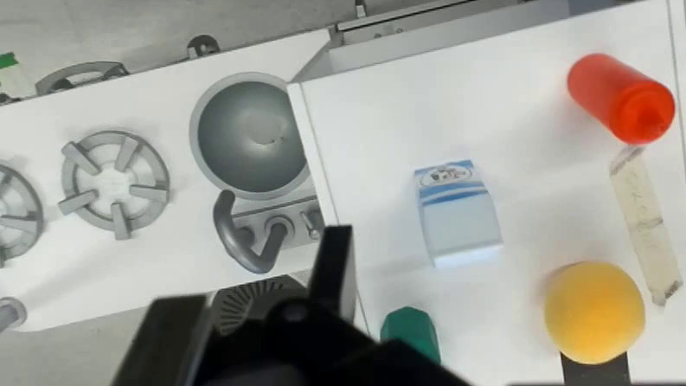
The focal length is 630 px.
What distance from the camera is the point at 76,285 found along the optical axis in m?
0.898

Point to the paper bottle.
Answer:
(458, 212)

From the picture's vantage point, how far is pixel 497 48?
1.305 feet

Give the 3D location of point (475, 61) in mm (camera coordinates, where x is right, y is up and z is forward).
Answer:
(85, 85, 402)

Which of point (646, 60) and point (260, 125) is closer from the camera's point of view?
point (646, 60)

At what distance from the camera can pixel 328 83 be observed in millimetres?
411

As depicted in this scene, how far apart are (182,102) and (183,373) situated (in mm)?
748

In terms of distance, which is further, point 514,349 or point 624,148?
point 514,349

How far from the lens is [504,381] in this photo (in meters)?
0.470

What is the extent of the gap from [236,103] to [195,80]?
0.186 feet

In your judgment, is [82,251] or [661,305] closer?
[661,305]

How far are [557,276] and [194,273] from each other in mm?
572

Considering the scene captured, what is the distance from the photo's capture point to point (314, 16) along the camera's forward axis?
3.997 feet

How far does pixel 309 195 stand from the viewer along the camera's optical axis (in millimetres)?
836

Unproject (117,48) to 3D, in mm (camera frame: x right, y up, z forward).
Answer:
(-425, 277, 1258)

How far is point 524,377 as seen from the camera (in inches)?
18.47

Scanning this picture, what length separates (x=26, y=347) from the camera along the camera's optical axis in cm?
150.1

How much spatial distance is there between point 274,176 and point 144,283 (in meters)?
0.231
